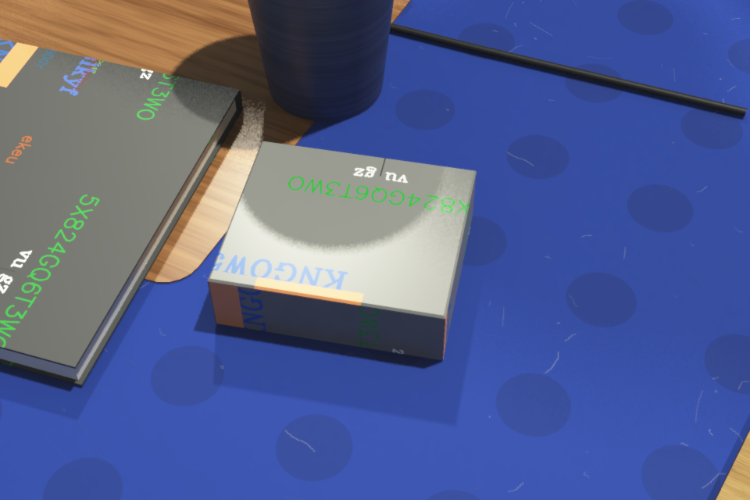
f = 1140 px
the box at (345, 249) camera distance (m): 0.41
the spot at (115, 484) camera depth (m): 0.38
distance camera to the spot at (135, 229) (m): 0.43
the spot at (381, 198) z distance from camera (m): 0.42
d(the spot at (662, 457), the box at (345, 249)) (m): 0.13
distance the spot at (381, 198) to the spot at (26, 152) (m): 0.15
